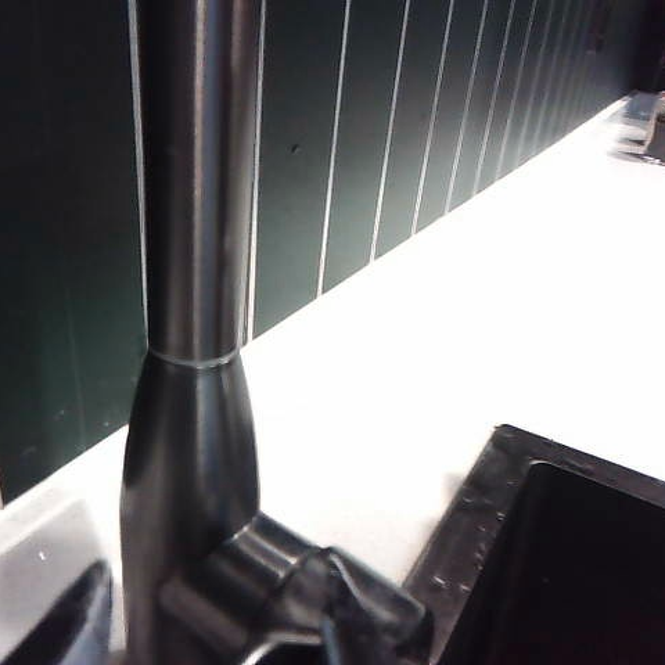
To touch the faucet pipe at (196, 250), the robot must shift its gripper 0.9 centimetres left, 2.7 centimetres up and 7.0 centimetres forward.
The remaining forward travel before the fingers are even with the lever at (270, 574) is 5.3 centimetres.
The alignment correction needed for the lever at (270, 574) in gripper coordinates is 0.8 centimetres right and 6.0 centimetres down.
